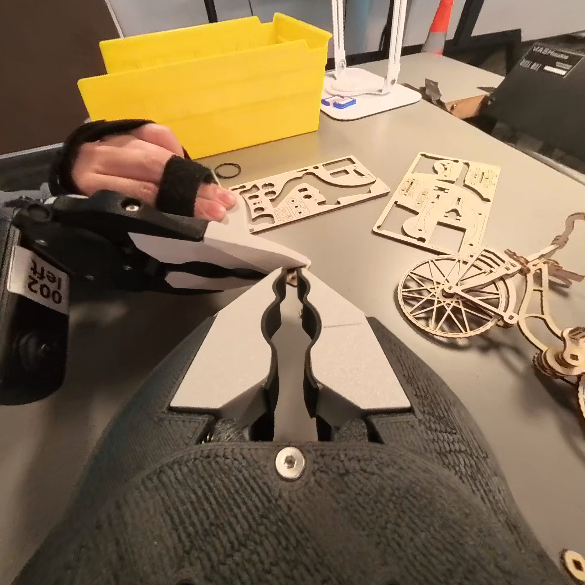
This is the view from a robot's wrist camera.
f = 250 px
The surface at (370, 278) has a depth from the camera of 207 millimeters.
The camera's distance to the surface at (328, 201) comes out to 271 millimeters.
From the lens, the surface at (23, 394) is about 119 millimeters away.
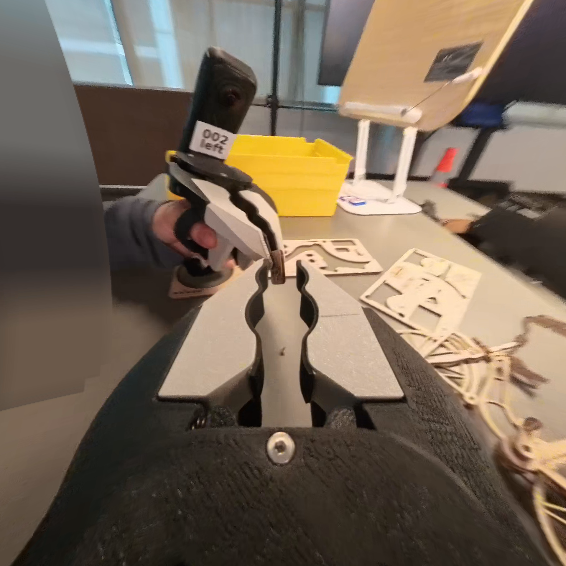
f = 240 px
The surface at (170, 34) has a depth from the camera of 2040 millimeters.
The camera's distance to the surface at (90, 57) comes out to 2095 millimeters.
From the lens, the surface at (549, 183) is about 3063 millimeters away.
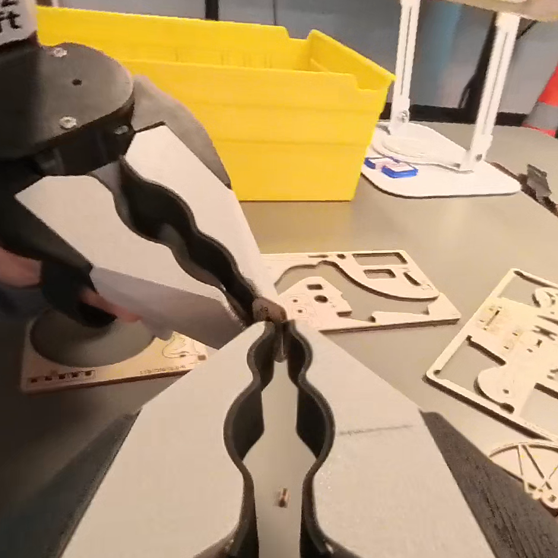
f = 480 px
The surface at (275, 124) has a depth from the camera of 394 millimeters.
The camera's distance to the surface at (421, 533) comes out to 66 millimeters.
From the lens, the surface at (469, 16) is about 2507 millimeters away.
